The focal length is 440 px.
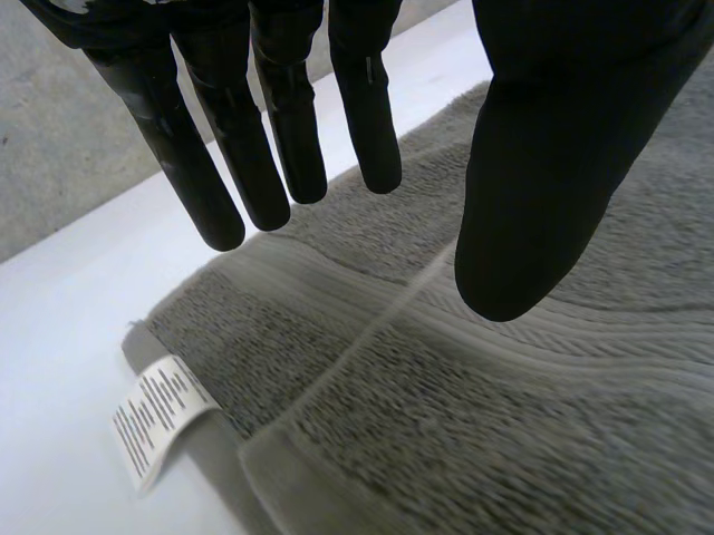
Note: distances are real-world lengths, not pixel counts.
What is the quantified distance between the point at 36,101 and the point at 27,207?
110mm

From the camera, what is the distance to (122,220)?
1.462 ft

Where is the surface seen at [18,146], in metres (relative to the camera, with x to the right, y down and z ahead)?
(-0.349, -0.128, 0.446)

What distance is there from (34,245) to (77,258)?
0.111 meters

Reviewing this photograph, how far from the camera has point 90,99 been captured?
1.547 ft

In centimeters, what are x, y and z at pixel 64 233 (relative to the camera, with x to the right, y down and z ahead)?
(-32.1, -4.1, 47.4)

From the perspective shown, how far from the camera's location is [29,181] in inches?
18.10

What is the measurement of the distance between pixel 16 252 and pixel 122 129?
0.576 feet

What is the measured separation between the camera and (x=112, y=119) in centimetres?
48.9

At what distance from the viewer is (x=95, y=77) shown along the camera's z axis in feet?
1.537

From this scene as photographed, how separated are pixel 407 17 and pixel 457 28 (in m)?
0.113

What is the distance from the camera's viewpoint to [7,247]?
1.522 ft

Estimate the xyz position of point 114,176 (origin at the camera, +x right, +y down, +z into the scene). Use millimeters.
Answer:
(-284, -110, 506)

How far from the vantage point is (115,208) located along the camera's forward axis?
48.0 cm

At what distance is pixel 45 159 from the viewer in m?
0.462

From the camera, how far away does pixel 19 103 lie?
1.432 feet
